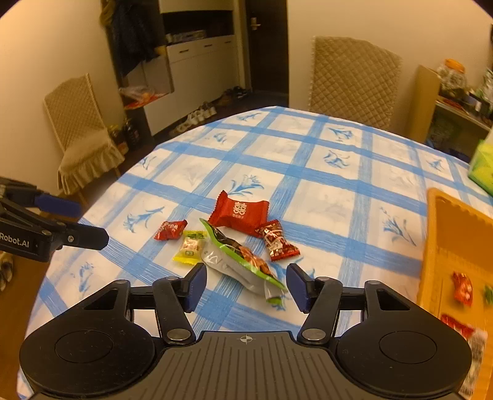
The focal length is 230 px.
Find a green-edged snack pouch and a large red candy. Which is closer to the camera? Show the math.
Green-edged snack pouch: pixel (223, 253), depth ≈ 22.3 cm
Large red candy: pixel (243, 217), depth ≈ 26.5 cm
Compare the depths: 22.3 < 26.5
Closer to the camera: green-edged snack pouch
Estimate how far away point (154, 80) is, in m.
1.90
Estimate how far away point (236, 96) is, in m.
2.69
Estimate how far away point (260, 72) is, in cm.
275.8
